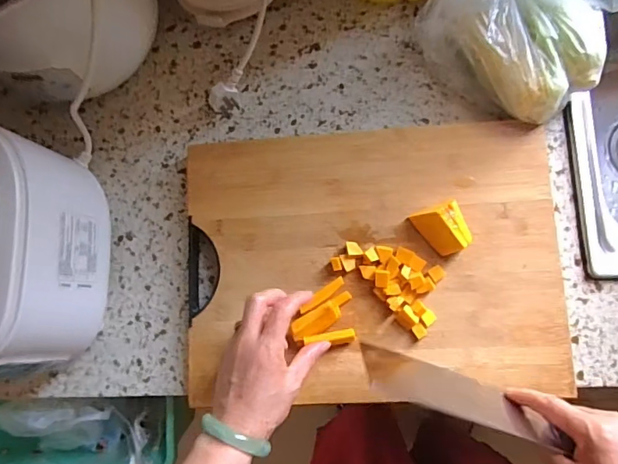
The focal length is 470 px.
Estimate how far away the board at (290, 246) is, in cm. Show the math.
Edges: (189, 323), (568, 323)
True span ≈ 40.8 cm
Span in the image = 568 − 189 = 379 px
Distance = focal length × true span ÷ span in the image = 470 × 40.8 ÷ 379 = 50.6 cm
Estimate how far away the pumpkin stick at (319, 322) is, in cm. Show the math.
Edges: (295, 341), (337, 305)
True span ≈ 5.7 cm
Span in the image = √((337 − 295)² + (341 − 305)²) = 55 px
Distance = focal length × true span ÷ span in the image = 470 × 5.7 ÷ 55 = 48.7 cm
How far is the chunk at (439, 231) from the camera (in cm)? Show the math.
Edges: (430, 207), (452, 254)
True span ≈ 5.3 cm
Span in the image = √((452 − 430)² + (254 − 207)²) = 52 px
Distance = focal length × true span ÷ span in the image = 470 × 5.3 ÷ 52 = 47.9 cm
